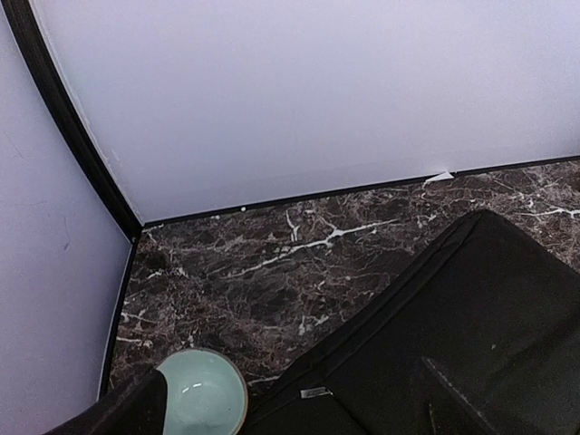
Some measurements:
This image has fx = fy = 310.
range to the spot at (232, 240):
20.0 inches
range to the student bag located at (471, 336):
10.8 inches
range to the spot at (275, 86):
16.9 inches
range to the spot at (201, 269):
18.7 inches
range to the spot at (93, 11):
12.3 inches
